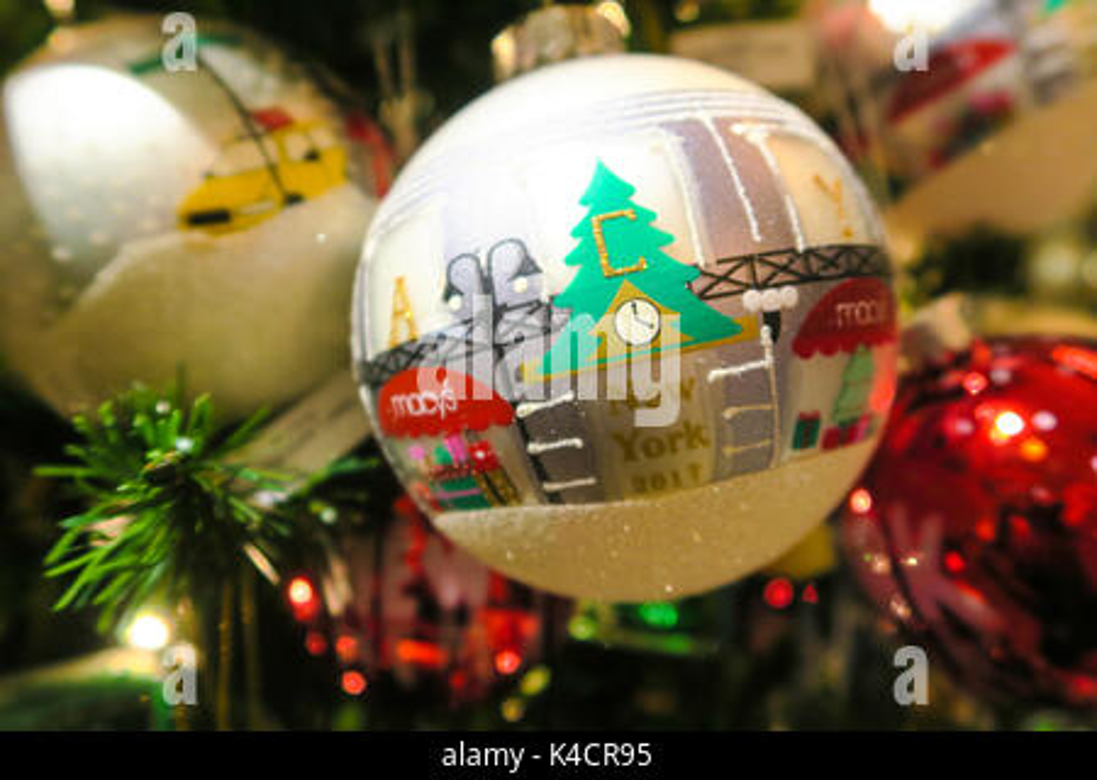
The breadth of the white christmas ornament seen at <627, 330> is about 77 mm.
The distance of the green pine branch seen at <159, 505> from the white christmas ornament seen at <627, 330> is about 82 mm.
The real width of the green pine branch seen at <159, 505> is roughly 46 mm.
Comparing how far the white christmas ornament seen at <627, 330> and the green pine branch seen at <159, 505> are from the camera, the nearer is the white christmas ornament.
